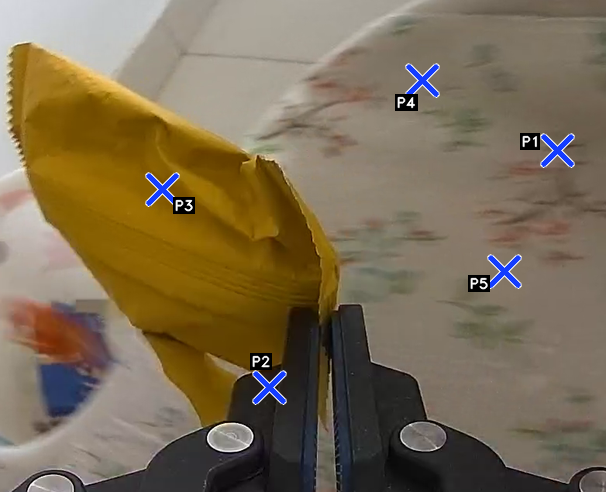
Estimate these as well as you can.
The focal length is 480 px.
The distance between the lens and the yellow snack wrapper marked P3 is 11.2 centimeters.
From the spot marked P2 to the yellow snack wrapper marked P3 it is 5.0 centimeters.
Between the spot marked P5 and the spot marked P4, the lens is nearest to the spot marked P5.
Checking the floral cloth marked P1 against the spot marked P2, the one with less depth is the spot marked P2.
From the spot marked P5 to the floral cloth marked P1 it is 7.0 centimeters.
